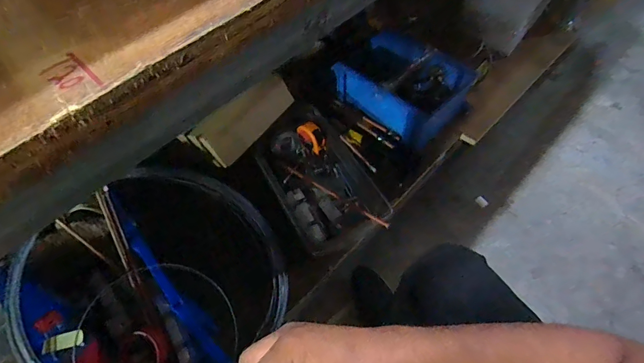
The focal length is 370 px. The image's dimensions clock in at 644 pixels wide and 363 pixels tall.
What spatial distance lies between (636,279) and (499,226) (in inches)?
15.05

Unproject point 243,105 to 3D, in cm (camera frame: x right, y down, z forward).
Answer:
(-14.9, -14.2, 70.3)

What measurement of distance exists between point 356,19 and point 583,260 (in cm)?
94.6

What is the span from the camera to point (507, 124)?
1.245 m

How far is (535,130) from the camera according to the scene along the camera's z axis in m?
1.329

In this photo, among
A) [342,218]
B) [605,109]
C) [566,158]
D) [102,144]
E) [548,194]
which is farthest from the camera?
[605,109]

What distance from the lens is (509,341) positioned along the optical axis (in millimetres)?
335

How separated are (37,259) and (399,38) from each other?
97.4 centimetres

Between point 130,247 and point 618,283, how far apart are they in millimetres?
1197

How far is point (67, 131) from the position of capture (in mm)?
141

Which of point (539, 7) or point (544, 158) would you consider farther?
point (544, 158)

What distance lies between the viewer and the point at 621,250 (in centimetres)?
107.1

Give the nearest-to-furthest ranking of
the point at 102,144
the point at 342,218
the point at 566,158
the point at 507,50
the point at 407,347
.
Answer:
the point at 102,144
the point at 407,347
the point at 342,218
the point at 507,50
the point at 566,158

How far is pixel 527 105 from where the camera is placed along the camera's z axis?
4.333 ft

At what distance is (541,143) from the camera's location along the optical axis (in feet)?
4.367

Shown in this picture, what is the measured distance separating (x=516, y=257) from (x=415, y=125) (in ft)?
1.590

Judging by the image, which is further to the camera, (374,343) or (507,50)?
(507,50)

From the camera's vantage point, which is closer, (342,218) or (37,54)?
(37,54)

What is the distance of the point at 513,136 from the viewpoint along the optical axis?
1.265 meters

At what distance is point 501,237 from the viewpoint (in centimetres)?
105.4

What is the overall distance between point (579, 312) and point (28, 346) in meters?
1.121

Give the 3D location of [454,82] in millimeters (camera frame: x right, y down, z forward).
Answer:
(320, -238, 902)

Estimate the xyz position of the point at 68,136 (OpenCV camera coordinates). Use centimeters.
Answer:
(-9.7, -1.7, 14.3)
